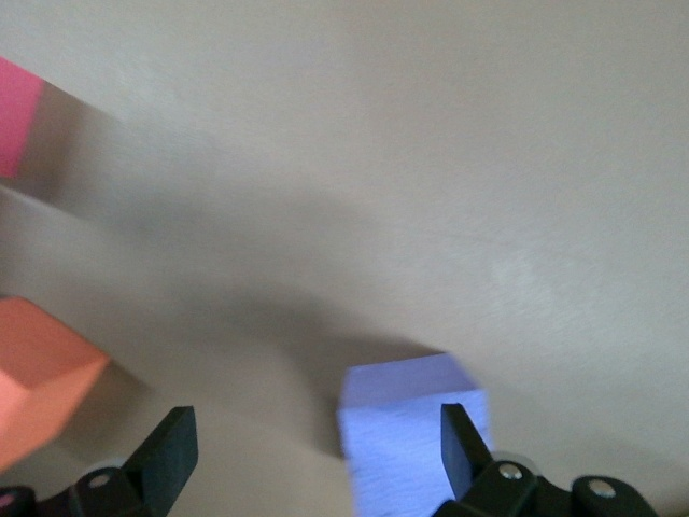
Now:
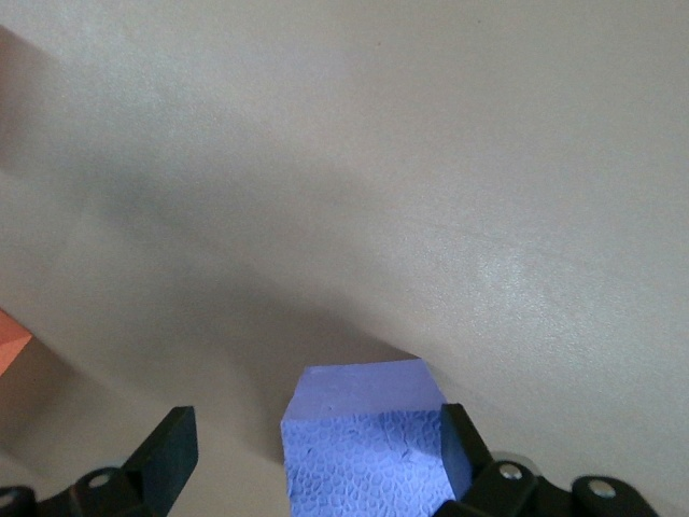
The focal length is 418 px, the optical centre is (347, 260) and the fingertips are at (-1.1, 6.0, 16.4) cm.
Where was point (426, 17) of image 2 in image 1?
[430, 59]
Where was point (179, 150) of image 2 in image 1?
[226, 187]
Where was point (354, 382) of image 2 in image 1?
[393, 376]
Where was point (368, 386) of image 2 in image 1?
[405, 378]
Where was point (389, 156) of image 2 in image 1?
[406, 179]
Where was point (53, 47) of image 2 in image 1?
[114, 109]
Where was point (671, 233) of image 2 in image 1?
[658, 226]
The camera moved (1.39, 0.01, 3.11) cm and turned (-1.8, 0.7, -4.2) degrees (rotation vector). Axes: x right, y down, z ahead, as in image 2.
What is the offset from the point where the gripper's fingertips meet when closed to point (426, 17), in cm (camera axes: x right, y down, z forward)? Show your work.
In image 1: (430, 59)
Lens distortion: small
Without the rotation = (430, 59) rotated by (1.8, -0.7, 4.2) degrees = (441, 50)
Shift in y = 50 - 17 = 33 px
Pixels from centre = 50 - 260 = -210 px
Depth = (focal length · move down - pixels from centre · move ahead) / shift = (418 · 0.01 - (-210) · 3.11) / 33 = (4.18 - (-653.1)) / 33 = 657.28 / 33 = 19.9 cm
Right of the camera = (x - centre x) · depth / focal length = (426 - 347) · 19.9 / 418 = 3.8 cm
Down from the camera = (y - centre y) · depth / focal length = (17 - 260) · 19.9 / 418 = -11.6 cm
From the fingertips = (right, down, depth) - fingertips = (3.8, -11.6, 19.9) - (-1.1, 6.0, 16.4) = (4.9, -17.6, 3.5) cm
Between the fingers? no
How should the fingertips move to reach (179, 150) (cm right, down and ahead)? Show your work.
In image 1: (226, 187)
Lens distortion: small
Without the rotation = (226, 187) rotated by (1.8, -0.7, 4.2) degrees = (226, 164)
Shift in x = 226 - 179 = 47 px
Pixels from centre = 226 - 347 = -121 px
Depth = (focal length · move right - pixels from centre · move ahead) / shift = (418 · 1.39 - (-121) · 3.11) / 47 = (581.02 - (-376.31)) / 47 = 957.33 / 47 = 20.4 cm
Right of the camera = (x - centre x) · depth / focal length = (179 - 347) · 20.4 / 418 = -8.2 cm
Down from the camera = (y - centre y) · depth / focal length = (150 - 260) · 20.4 / 418 = -5.4 cm
From the fingertips = (right, down, depth) - fingertips = (-8.2, -5.4, 20.4) - (-1.1, 6.0, 16.4) = (-7.1, -11.4, 4.0) cm
Between the fingers? no
